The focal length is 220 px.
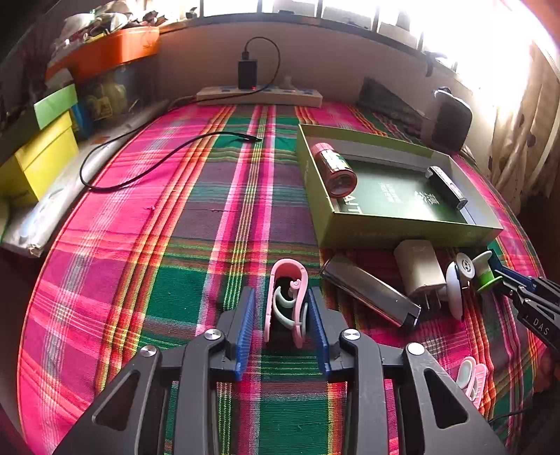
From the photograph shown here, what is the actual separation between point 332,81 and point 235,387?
58.7 cm

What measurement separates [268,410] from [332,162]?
0.184 m

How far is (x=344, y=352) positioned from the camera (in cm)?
6.9

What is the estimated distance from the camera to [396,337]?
116mm

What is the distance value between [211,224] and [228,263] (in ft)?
0.126

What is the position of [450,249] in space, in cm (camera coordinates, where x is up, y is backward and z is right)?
(-1.1, -16.7, 17.3)

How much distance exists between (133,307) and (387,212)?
0.730 ft

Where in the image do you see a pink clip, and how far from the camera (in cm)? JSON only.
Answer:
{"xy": [287, 299], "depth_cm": 11.8}

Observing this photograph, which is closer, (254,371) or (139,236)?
(254,371)

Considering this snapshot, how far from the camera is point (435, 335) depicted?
11.5 centimetres

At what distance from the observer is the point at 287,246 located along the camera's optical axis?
0.155 metres

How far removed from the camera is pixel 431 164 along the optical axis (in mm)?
248

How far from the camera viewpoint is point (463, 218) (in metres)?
0.201

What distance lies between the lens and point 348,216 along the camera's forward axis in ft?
0.415

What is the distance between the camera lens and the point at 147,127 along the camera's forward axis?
0.288 metres

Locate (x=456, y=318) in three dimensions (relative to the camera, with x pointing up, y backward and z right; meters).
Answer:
(-0.060, -0.111, 0.130)

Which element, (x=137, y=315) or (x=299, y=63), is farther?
(x=299, y=63)

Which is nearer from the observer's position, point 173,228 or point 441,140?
point 173,228
